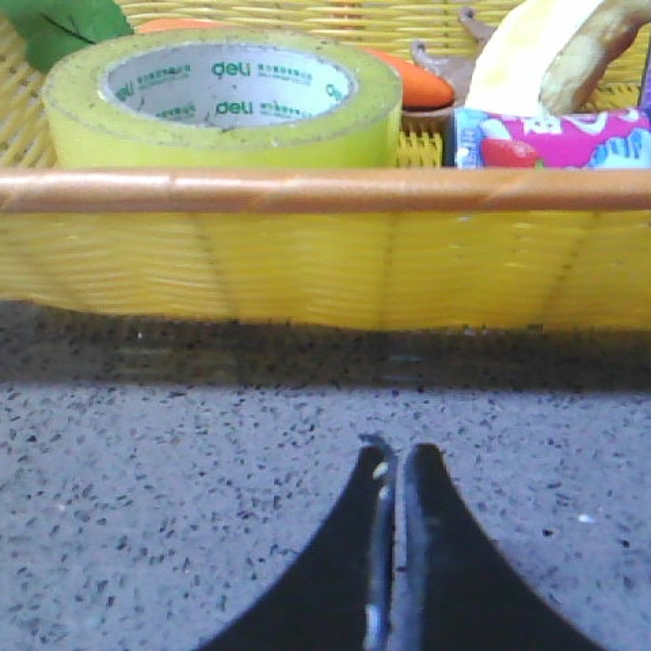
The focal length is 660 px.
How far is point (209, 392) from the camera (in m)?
0.185
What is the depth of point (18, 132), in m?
0.254
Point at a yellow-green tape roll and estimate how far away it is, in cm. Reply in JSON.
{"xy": [185, 98], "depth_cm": 25.1}
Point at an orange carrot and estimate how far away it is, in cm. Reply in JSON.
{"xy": [426, 91], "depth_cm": 30.9}
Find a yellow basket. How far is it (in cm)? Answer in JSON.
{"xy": [408, 247], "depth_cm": 15.2}
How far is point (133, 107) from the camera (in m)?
0.231
